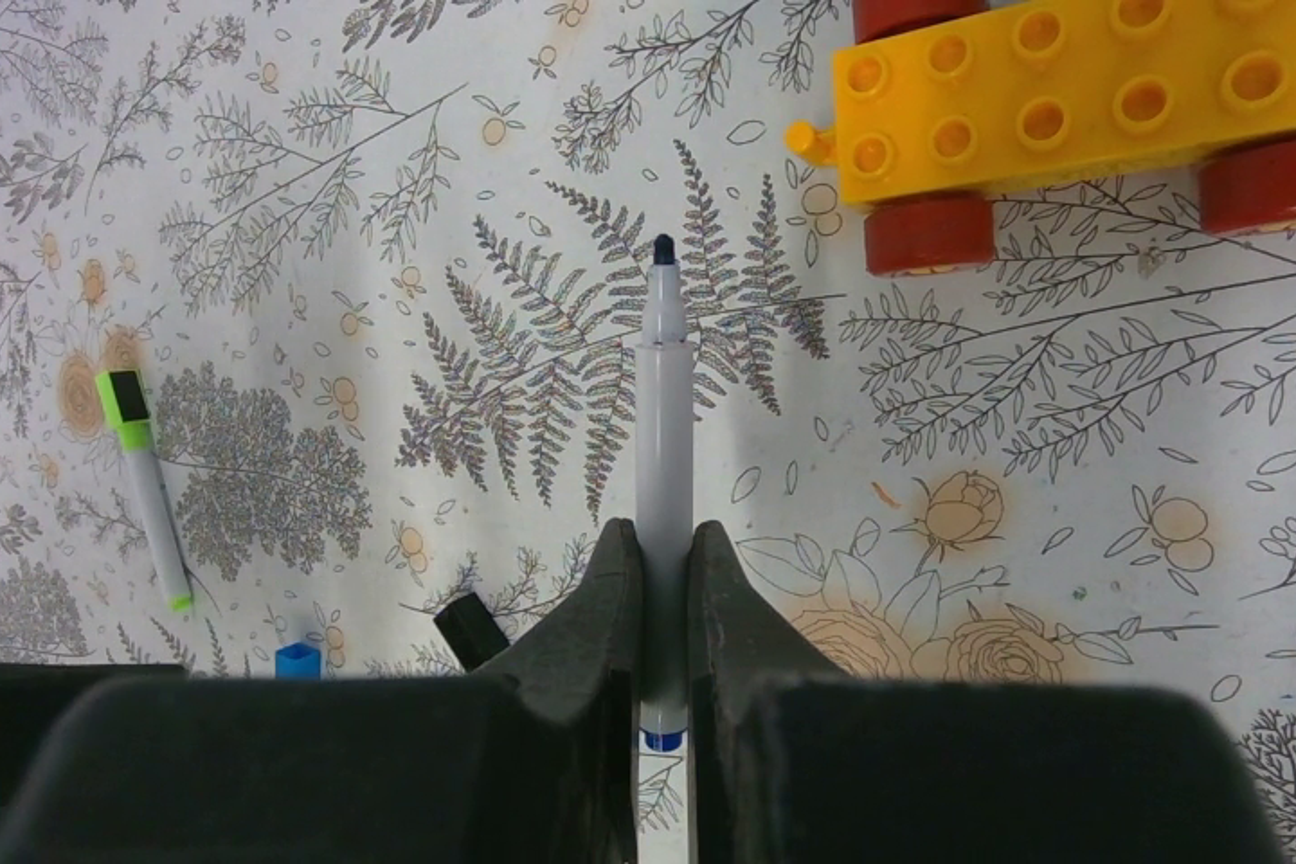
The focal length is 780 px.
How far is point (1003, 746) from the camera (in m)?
0.033
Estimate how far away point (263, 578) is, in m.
0.314
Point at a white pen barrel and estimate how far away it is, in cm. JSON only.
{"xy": [141, 463], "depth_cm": 33.3}
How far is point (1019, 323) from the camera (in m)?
0.177
